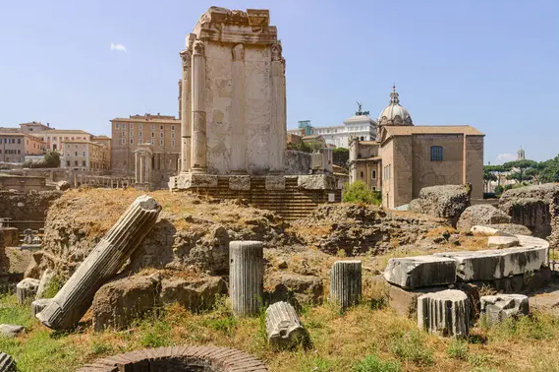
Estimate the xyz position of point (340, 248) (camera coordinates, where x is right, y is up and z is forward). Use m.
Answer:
(1.29, -1.32, 8.96)

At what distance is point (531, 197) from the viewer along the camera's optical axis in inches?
731

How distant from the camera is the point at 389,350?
4.46m

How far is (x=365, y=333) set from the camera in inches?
193

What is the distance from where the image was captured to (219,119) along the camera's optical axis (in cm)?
1061

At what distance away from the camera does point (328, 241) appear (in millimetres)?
8840

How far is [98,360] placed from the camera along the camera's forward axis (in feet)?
13.7

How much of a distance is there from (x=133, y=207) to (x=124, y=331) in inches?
68.1

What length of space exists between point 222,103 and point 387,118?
198 feet

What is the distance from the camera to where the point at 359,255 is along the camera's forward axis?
9030 millimetres

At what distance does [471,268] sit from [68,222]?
21.7 ft

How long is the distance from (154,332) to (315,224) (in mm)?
4981

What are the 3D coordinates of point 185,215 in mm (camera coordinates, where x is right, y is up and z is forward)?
(-1542, -473, 6938)

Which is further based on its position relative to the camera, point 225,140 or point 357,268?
point 225,140

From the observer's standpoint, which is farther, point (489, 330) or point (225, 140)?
point (225, 140)

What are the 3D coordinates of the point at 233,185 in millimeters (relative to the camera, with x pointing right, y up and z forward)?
(-1092, 13, 10036)

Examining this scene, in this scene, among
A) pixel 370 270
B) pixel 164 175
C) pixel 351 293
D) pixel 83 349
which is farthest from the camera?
pixel 164 175

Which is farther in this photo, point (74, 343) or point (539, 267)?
point (539, 267)

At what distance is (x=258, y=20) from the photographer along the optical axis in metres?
10.6

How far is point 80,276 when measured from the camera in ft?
18.9

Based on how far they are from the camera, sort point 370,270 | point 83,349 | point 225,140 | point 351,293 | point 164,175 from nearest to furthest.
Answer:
point 83,349, point 351,293, point 370,270, point 225,140, point 164,175

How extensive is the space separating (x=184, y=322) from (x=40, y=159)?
81.7 m

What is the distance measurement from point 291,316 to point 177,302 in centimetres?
163
